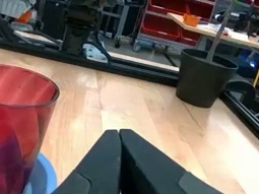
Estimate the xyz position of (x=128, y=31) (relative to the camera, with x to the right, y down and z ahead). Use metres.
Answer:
(-0.025, -0.867, 4.323)

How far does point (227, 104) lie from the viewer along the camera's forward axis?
2.468 ft

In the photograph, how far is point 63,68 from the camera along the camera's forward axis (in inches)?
27.11

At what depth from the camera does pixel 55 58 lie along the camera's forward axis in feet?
2.352

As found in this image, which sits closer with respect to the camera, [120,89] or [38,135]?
[38,135]

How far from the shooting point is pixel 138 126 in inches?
21.09

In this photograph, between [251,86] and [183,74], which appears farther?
[251,86]

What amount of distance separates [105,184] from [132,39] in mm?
4323

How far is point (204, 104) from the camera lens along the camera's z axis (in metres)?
0.697

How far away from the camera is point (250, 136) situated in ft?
2.061

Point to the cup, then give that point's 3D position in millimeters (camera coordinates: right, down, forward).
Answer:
[5, 134], at (-98, 30, 249)

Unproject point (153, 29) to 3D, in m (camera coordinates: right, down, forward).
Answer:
(0.300, -0.867, 4.295)

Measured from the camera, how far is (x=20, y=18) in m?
2.836

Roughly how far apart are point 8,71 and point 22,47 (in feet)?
1.391

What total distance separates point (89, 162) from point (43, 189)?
0.828 ft

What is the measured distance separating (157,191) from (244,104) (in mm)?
776

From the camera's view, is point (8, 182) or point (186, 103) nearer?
point (8, 182)

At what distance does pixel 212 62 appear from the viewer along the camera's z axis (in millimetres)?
709
